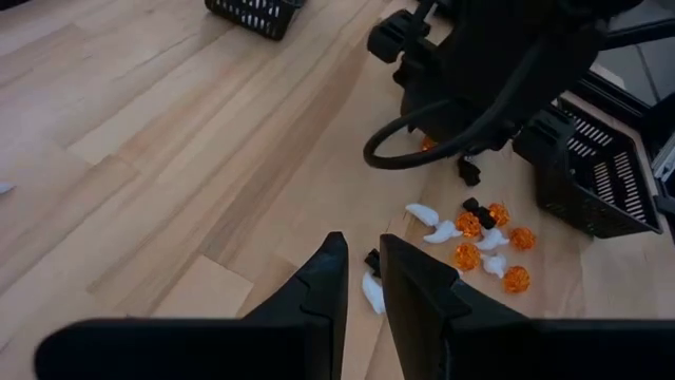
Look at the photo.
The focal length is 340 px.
**Is the surface at column 114, row 151 in excess of 500 mm from the lens? (Y/N)**
N

**Is the surface at column 47, row 32 in excess of 150 mm from the lens? (Y/N)**
Y

**Is the surface at column 589, row 205 in excess of 200 mm from the lens? (Y/N)**
Y

**Is the surface at column 131, row 57 in excess of 700 mm from the lens? (Y/N)**
N

